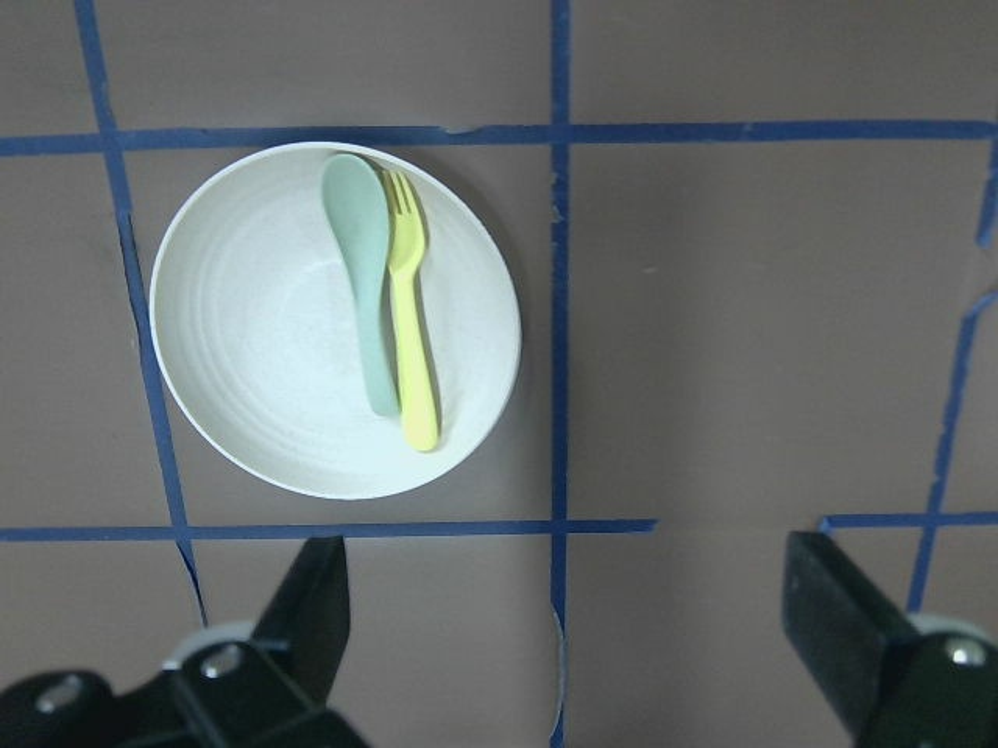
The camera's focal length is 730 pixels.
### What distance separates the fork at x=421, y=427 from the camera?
42.1 centimeters

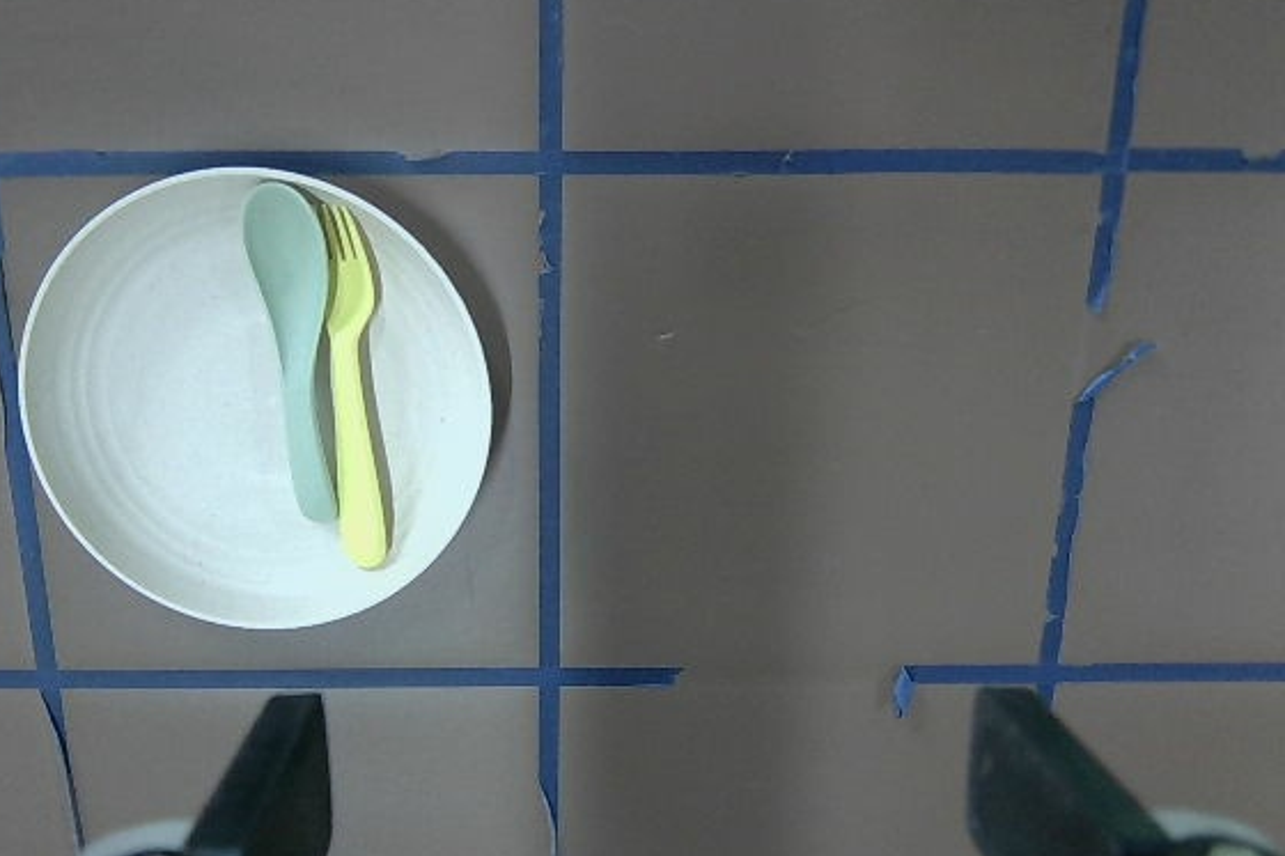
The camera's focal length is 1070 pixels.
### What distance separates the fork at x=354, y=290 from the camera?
44.9 centimeters

